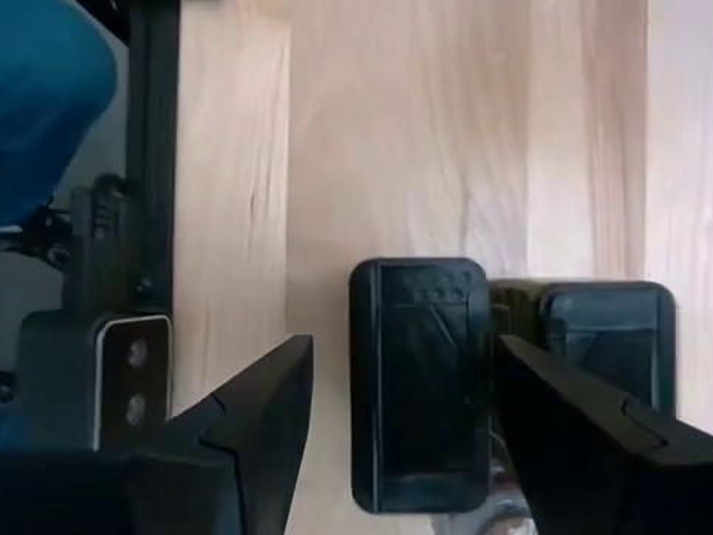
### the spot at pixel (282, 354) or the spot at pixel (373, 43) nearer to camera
the spot at pixel (282, 354)

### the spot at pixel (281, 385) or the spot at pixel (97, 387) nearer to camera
the spot at pixel (281, 385)

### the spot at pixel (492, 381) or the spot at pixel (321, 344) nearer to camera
the spot at pixel (492, 381)

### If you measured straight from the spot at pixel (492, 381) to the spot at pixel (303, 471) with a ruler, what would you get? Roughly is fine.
110 mm

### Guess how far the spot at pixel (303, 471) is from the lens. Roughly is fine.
187 mm

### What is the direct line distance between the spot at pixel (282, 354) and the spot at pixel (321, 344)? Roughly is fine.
97 mm

